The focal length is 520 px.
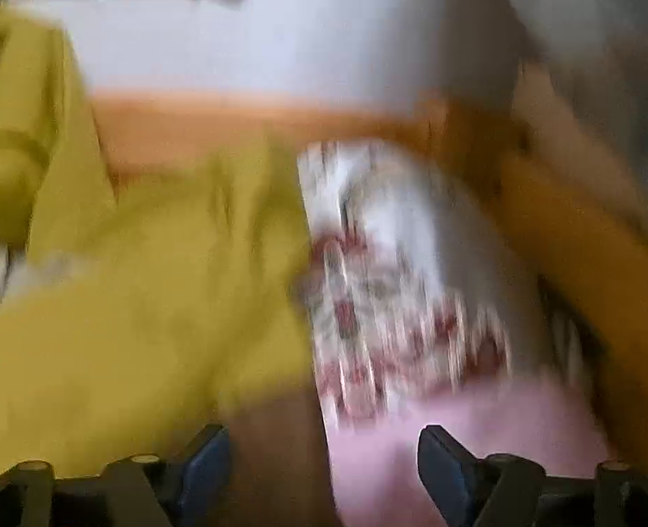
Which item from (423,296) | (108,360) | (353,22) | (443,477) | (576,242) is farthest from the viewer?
(353,22)

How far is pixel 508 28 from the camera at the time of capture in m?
0.43

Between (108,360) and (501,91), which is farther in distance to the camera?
(501,91)

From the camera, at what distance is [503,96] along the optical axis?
0.46m

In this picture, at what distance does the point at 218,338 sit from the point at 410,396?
0.08m

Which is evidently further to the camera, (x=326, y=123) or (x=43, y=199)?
(x=326, y=123)

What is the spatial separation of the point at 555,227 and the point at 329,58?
0.25 m

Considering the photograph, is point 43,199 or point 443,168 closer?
point 43,199

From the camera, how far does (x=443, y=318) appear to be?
0.742 feet

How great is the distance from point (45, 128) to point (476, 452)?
13.21 inches

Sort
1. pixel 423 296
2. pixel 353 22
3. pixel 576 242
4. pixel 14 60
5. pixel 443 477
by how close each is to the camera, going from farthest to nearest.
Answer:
pixel 353 22
pixel 14 60
pixel 576 242
pixel 423 296
pixel 443 477

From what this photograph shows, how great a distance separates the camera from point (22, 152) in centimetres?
31.2

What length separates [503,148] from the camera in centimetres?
37.8

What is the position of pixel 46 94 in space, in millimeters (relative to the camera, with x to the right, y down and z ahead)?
(-200, -128, 323)

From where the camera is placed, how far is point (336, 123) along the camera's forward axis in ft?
1.27

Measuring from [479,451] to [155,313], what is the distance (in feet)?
0.45

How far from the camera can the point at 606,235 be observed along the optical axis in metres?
0.25

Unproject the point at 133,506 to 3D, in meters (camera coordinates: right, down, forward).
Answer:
(-0.031, 0.038, 0.072)

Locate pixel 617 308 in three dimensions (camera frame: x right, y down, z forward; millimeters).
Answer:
(151, 20, 235)

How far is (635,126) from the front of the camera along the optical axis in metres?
0.15

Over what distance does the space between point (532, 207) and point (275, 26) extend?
0.855 feet

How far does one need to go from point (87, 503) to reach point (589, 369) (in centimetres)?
23.9

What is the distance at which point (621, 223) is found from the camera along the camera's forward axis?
248 millimetres
